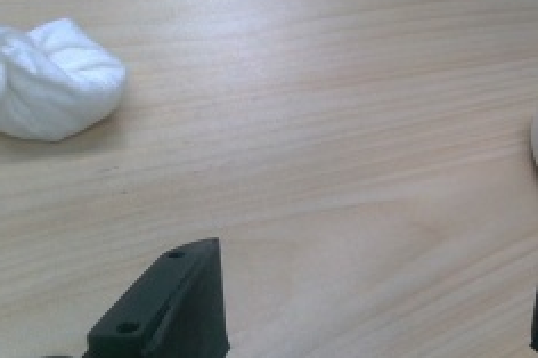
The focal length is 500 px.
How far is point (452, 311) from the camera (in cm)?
16.1
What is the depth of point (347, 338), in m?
0.148
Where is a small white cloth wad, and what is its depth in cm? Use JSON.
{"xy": [39, 78], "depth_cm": 14.4}
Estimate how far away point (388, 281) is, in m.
0.163
